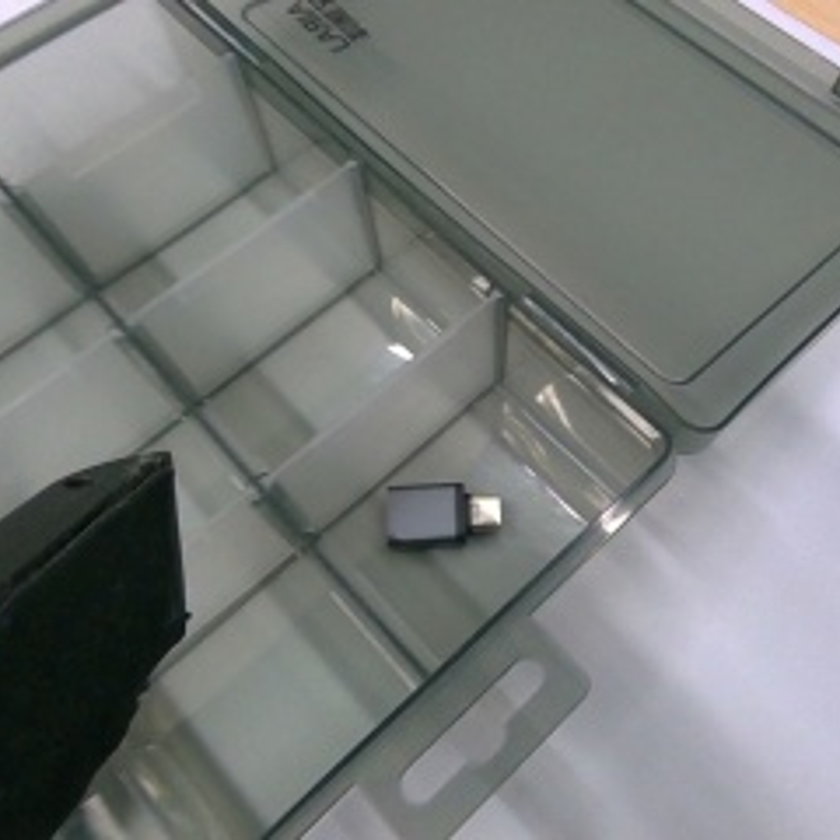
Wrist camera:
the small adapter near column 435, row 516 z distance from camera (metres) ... 0.18
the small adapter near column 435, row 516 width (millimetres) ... 14
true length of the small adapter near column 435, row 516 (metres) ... 0.03
